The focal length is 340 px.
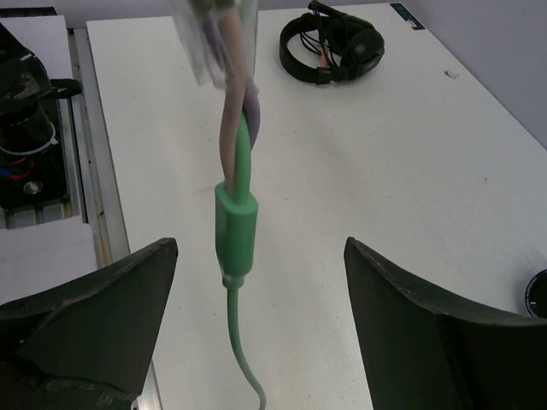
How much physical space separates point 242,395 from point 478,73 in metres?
0.733

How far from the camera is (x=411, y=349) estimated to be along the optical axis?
0.080 m

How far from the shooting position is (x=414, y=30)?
744 mm

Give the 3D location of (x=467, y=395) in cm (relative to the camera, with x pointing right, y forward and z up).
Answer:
(3.7, 6.3, -3.5)

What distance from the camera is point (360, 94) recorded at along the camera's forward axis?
0.594m

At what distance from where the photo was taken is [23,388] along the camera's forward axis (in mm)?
61

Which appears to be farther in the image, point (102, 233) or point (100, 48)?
point (100, 48)

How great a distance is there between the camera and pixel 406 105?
0.597 meters

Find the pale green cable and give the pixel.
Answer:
(235, 225)

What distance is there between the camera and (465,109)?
2.020ft

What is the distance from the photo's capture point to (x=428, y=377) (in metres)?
0.072

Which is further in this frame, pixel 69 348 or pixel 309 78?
pixel 309 78

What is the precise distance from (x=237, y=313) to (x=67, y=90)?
375 mm

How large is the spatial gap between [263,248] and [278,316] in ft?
0.274

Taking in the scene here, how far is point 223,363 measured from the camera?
335 mm

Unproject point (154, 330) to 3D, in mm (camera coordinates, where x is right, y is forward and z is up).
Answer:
(-44, 123, -45)

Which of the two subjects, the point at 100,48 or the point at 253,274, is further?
the point at 100,48

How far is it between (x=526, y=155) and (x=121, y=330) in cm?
68.8
